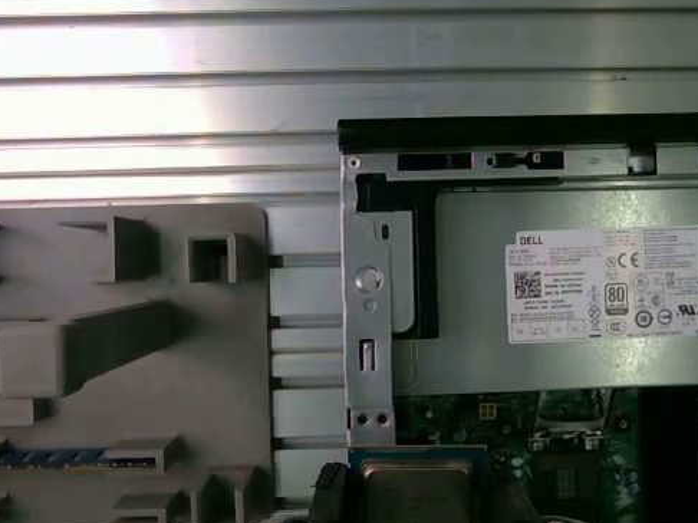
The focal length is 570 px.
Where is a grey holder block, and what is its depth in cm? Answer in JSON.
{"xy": [45, 359], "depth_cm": 22.3}
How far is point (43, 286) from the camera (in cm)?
36.1
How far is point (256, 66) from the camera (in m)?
0.370
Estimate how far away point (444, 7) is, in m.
0.372
